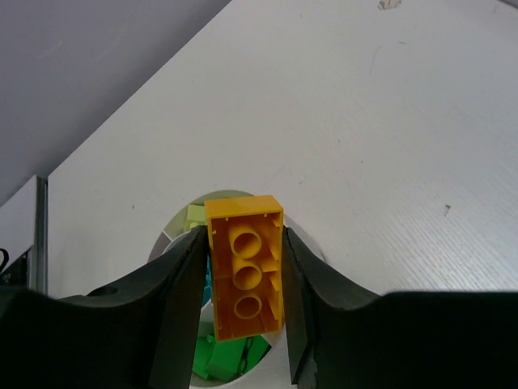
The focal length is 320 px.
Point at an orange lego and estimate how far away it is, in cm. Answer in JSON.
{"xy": [245, 226], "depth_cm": 13.6}
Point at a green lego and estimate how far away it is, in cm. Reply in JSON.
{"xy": [195, 218], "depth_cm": 27.7}
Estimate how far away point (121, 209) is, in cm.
49.3
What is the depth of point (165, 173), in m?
0.471
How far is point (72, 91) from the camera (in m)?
0.605
